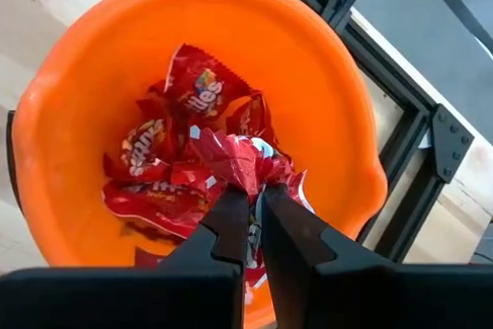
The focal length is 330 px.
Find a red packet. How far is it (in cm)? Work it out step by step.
Location: (204, 85)
Endpoints: (171, 65), (228, 103)
Apparent size = √((228 - 171)² + (103 - 65)²) = 69 px
Physical size ≈ 4.9 cm
Distance from the camera = focal length × physical size / apparent size = 330 × 4.9 / 69 = 23.4 cm
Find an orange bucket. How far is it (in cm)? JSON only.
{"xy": [221, 11], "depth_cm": 16.4}
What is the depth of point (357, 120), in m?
0.17
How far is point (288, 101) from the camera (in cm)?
20.9
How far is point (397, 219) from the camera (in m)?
0.34
